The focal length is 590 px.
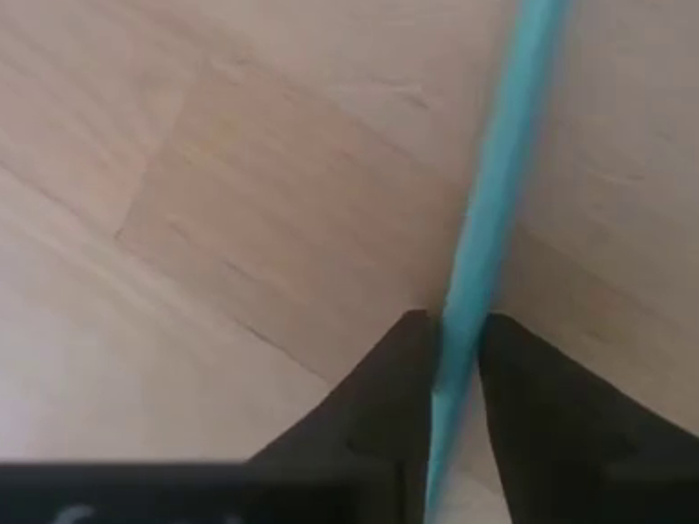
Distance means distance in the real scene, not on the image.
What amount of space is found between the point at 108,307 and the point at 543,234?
7.2cm

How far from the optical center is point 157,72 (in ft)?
0.303

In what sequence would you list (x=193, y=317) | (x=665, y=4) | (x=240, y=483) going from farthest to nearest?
(x=193, y=317)
(x=665, y=4)
(x=240, y=483)

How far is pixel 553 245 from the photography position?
3.34 inches

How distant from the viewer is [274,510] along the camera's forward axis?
38 mm

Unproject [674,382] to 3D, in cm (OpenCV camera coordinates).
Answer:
(5.0, 1.9, 8.5)

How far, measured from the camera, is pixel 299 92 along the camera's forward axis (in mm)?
88

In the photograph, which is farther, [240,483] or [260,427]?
[260,427]

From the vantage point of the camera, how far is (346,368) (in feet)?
0.316

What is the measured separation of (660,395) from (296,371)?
0.058 m

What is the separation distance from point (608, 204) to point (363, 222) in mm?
37

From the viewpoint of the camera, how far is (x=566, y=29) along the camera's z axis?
0.078 m

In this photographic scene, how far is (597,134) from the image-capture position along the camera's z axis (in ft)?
0.263

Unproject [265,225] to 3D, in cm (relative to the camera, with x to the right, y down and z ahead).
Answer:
(-1.3, -0.6, 9.4)

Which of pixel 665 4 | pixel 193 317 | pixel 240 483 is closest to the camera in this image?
pixel 240 483

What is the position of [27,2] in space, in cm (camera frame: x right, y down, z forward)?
(-5.0, -4.1, 9.5)

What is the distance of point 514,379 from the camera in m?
0.077

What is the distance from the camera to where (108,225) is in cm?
10.0

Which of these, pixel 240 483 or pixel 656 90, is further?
pixel 656 90

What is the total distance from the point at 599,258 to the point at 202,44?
68 millimetres

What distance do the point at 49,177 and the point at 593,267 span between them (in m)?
0.088

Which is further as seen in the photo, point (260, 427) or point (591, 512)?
point (260, 427)
